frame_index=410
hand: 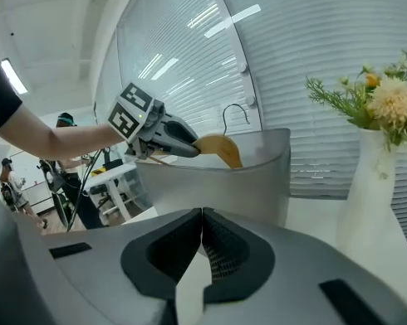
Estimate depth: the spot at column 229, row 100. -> Depth: 40.9 centimetres.
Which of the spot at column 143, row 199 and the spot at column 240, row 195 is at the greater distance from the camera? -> The spot at column 143, row 199 is more distant.
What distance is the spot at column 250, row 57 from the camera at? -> Depth: 30.4 centimetres.
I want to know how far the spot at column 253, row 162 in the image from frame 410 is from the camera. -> I'd say 36.1 centimetres.
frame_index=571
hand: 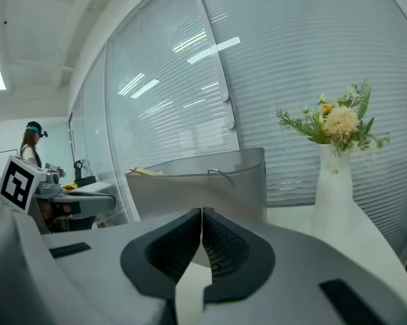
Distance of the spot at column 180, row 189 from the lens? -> Around 22.4 centimetres.
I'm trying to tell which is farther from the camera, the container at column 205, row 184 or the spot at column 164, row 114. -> The spot at column 164, row 114 is deeper.
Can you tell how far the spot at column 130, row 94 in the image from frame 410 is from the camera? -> It's about 17.2 centimetres away.
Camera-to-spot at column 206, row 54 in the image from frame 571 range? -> Roughly 43.1 centimetres.
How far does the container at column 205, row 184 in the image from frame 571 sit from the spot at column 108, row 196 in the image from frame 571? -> ~16.5 centimetres
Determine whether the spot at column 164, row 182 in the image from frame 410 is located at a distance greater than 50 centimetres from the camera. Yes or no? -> No
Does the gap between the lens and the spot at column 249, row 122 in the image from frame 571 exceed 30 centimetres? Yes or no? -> Yes
